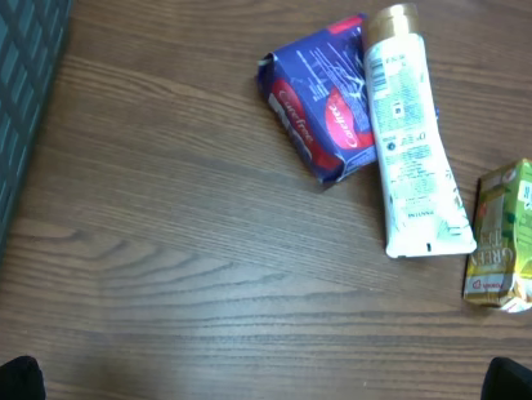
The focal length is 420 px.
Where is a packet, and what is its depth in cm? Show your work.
Location: (515, 200)
Endpoints: (499, 309), (522, 161)
Size in the image = √((522 − 499)² + (309 − 161)²) = 150 px
Physical size ≈ 13.7 cm
Depth = focal length × physical size / size in the image = 420 × 13.7 / 150 = 38.4 cm
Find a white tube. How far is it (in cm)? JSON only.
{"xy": [427, 220], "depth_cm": 35.9}
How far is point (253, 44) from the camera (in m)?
0.428
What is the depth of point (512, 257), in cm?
36.5
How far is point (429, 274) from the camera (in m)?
0.402
